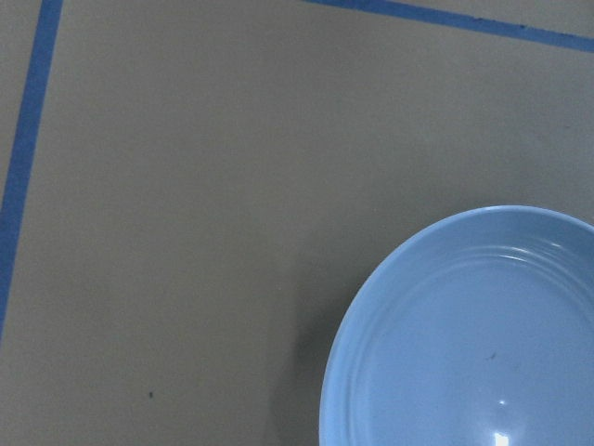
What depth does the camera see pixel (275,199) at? 22.1 cm.
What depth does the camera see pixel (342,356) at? 19.1 cm.
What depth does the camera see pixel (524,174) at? 24.6 cm.
